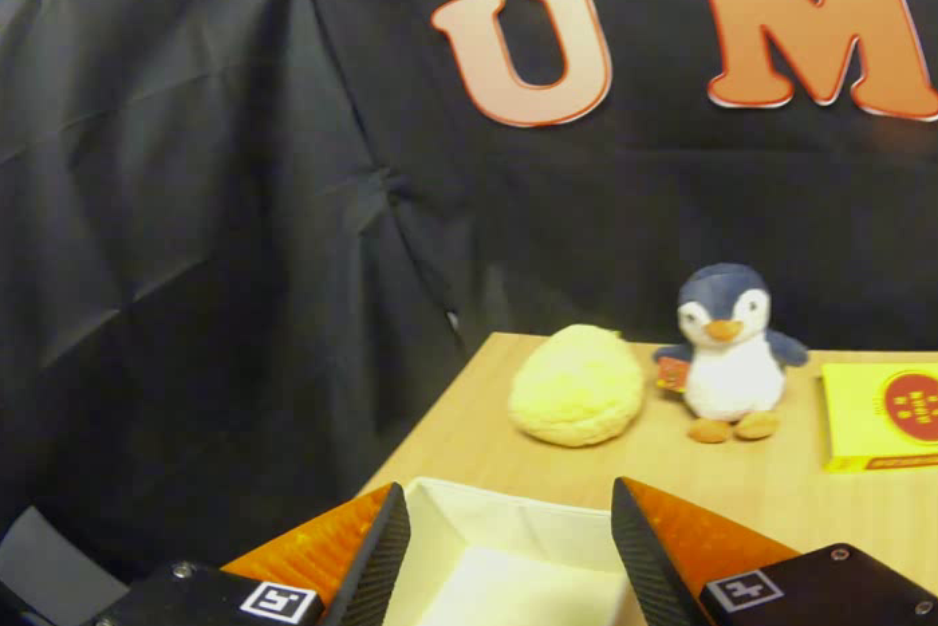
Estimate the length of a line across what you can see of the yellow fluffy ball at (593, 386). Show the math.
Real size ≈ 16.0 cm
Edge pixels: (509, 386), (645, 386)
Size in the image = 645 - 509 = 136 px
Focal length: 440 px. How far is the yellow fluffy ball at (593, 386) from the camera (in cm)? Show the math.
Depth = focal length × real size / size in the image = 440 × 16.0 / 136 = 51.8 cm
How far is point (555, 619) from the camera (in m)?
0.305
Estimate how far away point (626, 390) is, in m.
0.479
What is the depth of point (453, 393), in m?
0.674
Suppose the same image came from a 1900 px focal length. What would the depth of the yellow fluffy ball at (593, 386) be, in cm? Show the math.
Depth = focal length × real size / size in the image = 1900 × 16.0 / 136 = 223.5 cm
